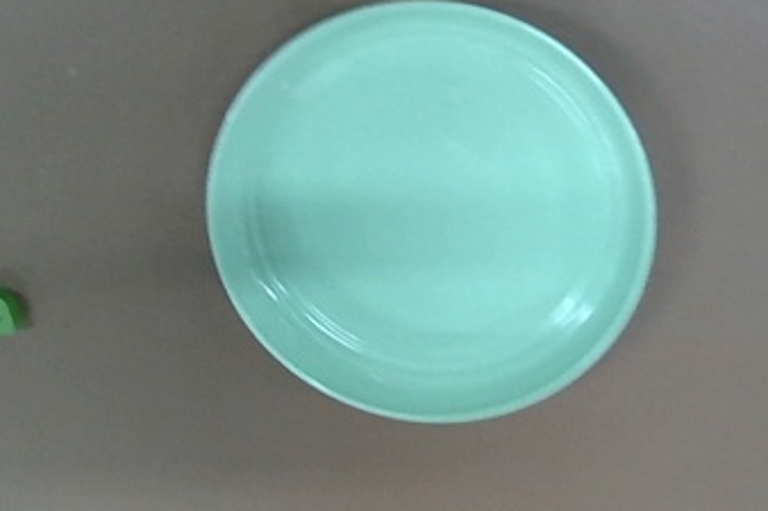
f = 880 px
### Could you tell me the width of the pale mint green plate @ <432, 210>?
19.7 cm

